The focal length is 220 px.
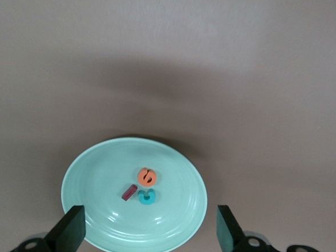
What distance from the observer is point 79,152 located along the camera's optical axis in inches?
11.92

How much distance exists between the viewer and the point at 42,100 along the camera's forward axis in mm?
277

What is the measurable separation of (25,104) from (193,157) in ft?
0.751

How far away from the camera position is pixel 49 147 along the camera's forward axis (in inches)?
11.77

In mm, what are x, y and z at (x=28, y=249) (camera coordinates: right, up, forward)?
(-63, -56, 99)

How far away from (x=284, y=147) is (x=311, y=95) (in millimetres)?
74

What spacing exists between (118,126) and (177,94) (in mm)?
87

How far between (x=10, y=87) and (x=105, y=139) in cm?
13.1

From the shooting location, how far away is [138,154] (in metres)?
0.299

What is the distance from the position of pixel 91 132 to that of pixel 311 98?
286 mm

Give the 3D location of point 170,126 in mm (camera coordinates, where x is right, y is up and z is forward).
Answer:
(3, -1, 291)

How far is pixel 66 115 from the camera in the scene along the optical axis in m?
0.284

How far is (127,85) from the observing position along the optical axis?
0.893ft

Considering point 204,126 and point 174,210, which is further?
point 174,210

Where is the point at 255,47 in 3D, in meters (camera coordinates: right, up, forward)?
(0.101, 0.092, 0.259)

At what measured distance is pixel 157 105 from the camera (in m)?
0.281

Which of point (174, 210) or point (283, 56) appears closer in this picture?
point (283, 56)

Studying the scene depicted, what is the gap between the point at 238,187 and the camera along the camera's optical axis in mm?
325

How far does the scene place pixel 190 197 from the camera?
319mm

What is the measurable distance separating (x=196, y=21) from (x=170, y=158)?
0.171 meters

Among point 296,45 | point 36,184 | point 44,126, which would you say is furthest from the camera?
point 36,184

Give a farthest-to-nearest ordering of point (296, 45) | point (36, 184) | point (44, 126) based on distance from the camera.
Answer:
point (36, 184) → point (44, 126) → point (296, 45)

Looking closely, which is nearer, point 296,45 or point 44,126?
point 296,45
